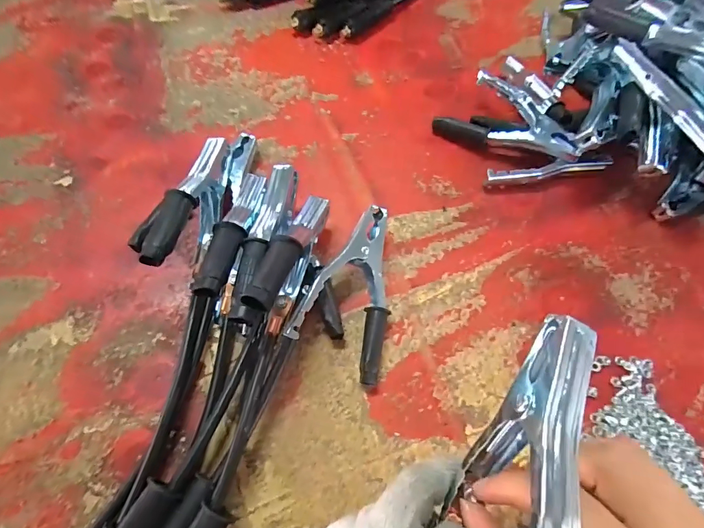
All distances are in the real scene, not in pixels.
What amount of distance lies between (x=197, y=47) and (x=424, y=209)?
0.338m

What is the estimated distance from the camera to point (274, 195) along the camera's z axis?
331 millimetres

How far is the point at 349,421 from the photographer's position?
311 millimetres

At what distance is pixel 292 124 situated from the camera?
437mm

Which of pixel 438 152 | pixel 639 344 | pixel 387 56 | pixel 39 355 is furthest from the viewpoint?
pixel 387 56

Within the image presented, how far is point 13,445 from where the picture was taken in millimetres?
291

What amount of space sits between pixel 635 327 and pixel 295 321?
0.303m

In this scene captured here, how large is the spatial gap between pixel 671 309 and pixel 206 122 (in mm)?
498

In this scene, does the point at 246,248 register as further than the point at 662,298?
No

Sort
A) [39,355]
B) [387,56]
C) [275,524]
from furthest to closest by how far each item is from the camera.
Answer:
[387,56] > [39,355] > [275,524]

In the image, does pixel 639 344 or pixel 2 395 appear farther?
pixel 639 344

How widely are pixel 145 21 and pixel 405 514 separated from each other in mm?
592

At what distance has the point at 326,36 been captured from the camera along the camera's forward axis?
49.8cm

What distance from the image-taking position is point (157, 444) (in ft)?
0.935

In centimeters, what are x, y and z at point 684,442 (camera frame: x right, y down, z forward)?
(25.9, 13.8, 31.2)

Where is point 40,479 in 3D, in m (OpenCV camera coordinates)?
(-0.220, 0.152, 0.285)

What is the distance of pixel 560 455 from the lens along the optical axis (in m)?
0.161

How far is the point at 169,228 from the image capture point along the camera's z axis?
0.291 metres

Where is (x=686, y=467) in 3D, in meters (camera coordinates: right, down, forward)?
(0.251, 0.153, 0.302)

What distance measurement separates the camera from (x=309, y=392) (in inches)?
12.54

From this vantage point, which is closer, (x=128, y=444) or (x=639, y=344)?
(x=128, y=444)

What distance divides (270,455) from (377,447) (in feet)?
0.261

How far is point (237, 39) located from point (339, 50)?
12.5 cm
